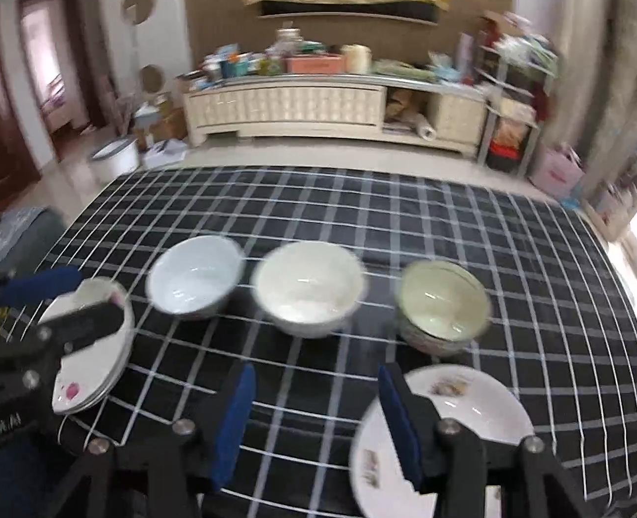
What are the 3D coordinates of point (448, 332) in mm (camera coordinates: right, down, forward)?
(150, 82, 317)

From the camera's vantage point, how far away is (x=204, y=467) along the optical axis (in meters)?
0.060

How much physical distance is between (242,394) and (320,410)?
0.651 ft

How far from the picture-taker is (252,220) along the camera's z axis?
1.552 ft

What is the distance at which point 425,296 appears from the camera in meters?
0.335

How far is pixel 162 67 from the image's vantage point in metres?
1.666

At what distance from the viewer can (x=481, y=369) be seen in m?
0.287

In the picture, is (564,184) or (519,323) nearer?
(519,323)

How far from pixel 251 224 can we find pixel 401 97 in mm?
1623

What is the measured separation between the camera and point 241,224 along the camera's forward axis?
46.7 cm

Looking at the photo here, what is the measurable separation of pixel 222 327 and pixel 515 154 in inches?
73.48

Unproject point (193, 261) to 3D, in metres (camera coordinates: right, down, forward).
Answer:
(-0.159, 0.001, 0.361)

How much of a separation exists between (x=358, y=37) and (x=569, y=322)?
1874 millimetres

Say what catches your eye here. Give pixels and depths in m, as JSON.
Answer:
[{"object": "pale blue-white glossy bowl", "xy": [194, 283], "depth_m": 0.358}, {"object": "cream white bowl", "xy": [307, 288], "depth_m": 0.353}]

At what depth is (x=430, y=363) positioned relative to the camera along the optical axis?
299mm

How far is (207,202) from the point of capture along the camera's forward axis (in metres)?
0.518

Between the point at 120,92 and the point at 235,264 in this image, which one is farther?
the point at 120,92

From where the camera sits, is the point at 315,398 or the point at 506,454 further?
the point at 315,398
